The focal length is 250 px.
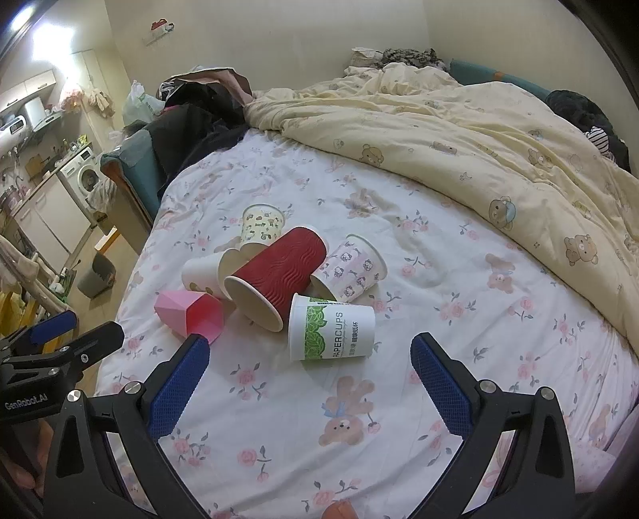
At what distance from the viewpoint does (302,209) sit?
0.448 metres

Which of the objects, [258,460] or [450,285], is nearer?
[258,460]

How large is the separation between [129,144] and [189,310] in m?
0.515

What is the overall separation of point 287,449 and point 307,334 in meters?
0.123

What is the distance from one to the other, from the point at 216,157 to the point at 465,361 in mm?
787

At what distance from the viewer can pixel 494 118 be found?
433 millimetres

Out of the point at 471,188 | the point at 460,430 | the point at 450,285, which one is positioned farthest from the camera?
the point at 471,188

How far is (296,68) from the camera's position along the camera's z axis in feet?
3.686

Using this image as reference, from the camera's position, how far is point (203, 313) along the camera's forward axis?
0.276 metres

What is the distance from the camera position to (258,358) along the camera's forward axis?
0.902 ft

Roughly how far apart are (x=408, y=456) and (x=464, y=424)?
6.55 inches

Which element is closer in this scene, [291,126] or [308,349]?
[308,349]

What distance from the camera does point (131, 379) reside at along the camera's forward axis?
0.246 meters

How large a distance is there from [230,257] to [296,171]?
317 millimetres

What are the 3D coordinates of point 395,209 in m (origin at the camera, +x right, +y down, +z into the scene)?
(0.142, -0.095, 0.385)

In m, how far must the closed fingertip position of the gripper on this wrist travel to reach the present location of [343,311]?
0.109

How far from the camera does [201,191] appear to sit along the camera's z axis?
54.7 centimetres

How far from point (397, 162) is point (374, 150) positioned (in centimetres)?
6.2

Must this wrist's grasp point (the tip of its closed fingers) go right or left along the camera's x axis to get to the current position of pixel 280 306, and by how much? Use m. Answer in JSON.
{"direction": "left", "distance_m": 0.032}

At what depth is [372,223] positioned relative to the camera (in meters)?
0.393

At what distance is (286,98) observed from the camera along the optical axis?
0.916 metres

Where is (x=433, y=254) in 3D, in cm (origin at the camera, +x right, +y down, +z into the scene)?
(17.4, -1.6, 31.6)

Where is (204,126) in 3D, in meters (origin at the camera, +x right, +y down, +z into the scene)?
(-0.446, -0.592, 0.850)

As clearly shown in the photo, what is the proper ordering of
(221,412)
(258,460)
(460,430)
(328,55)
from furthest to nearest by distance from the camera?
(328,55), (221,412), (258,460), (460,430)

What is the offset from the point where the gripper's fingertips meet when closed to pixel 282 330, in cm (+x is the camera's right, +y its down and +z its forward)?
(-3.4, 4.3, 16.5)

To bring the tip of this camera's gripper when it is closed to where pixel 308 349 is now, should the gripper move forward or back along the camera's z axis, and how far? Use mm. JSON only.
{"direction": "forward", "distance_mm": 96}
